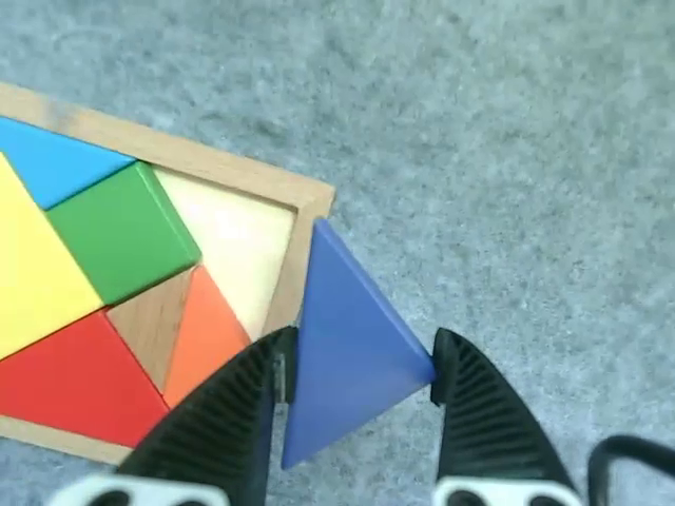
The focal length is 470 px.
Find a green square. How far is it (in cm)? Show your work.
Pixel: (121, 227)
Opposite edges: (94, 183), (153, 285)
Apparent size = sqrt((153 - 94)^2 + (285 - 183)^2) = 118 px
Actual size ≈ 3.7 cm
Depth = focal length * actual size / apparent size = 470 * 3.7 / 118 = 14.7 cm
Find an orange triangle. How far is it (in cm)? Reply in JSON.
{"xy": [207, 332], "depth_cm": 16.1}
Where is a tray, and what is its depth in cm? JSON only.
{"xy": [211, 169], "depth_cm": 15.0}
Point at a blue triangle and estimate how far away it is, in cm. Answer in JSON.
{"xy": [343, 315], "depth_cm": 10.7}
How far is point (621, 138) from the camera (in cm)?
16.0
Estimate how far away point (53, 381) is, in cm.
16.3
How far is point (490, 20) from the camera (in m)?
0.15
